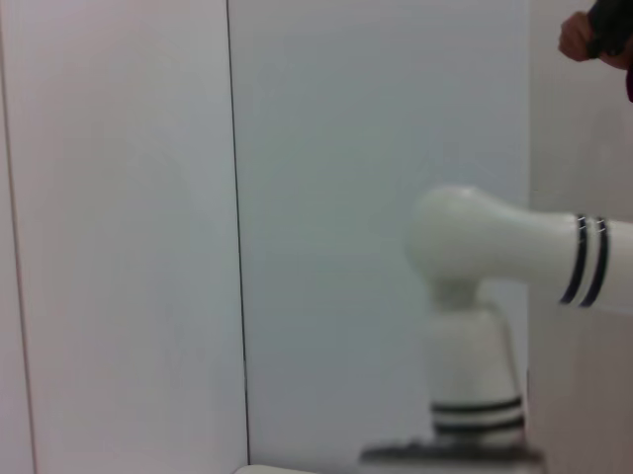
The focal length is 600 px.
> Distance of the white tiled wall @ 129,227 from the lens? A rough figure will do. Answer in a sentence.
Seen from the camera, the white tiled wall @ 129,227 lies at a depth of 61 centimetres.
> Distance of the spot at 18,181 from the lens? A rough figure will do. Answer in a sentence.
Seen from the camera, the spot at 18,181 lies at a depth of 48 centimetres.
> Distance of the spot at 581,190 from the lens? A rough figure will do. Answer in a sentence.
Seen from the camera, the spot at 581,190 lies at a depth of 165 centimetres.
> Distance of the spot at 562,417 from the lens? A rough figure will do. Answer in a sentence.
Seen from the camera, the spot at 562,417 lies at a depth of 145 centimetres.
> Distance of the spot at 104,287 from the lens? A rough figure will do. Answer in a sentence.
Seen from the camera, the spot at 104,287 lies at a depth of 58 centimetres.
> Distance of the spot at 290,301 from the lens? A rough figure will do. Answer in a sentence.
Seen from the camera, the spot at 290,301 lies at a depth of 81 centimetres.
